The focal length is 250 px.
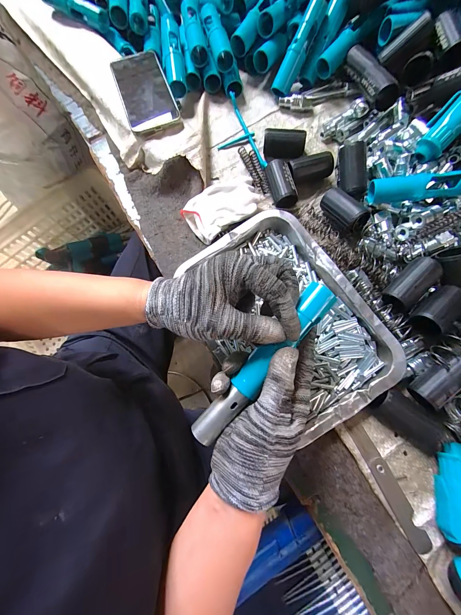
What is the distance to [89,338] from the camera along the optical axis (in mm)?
484

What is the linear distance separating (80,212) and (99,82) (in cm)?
40.8

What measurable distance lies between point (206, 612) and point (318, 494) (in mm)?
147

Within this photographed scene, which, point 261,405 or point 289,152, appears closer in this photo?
point 261,405

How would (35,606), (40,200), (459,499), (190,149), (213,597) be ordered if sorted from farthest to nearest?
(40,200) > (190,149) > (459,499) > (213,597) > (35,606)

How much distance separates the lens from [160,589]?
220mm

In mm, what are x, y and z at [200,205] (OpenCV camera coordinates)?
(-44, -145, 360)

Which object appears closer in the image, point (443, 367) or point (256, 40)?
point (443, 367)

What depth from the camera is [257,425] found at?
0.188 metres

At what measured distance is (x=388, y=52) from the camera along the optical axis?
400 mm

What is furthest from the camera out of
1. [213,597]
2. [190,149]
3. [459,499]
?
[190,149]

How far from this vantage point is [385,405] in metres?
0.278

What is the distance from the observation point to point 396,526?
0.272m

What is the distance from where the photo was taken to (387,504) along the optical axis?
0.276 m

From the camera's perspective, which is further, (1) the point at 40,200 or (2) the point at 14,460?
(1) the point at 40,200

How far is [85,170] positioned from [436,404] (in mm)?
1017

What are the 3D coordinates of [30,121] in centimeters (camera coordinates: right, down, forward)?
(-51.8, -48.2, 65.5)

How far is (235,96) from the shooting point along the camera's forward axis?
0.443 m

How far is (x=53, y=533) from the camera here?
16.3cm

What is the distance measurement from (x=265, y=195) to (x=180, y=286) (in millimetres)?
260

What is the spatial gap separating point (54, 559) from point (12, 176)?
1002mm

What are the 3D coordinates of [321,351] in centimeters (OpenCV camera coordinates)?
(10.9, 5.3, 30.3)

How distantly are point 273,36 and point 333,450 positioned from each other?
66.2cm
